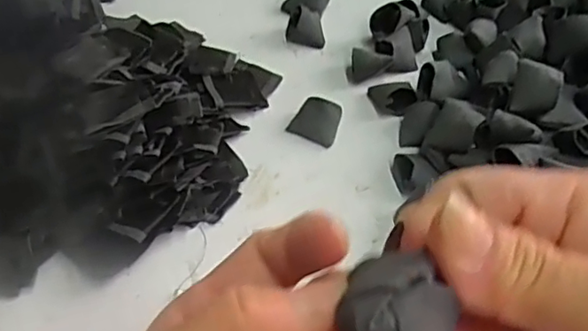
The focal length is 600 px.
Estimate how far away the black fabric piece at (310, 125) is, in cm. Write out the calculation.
Edge pixels: (290, 121), (334, 141)
Actual size ≈ 4.2 cm
Apparent size = sqrt((334 - 290)^2 + (141 - 121)^2) = 48 px
Depth = focal length * actual size / apparent size = 600 * 4.2 / 48 = 52.5 cm
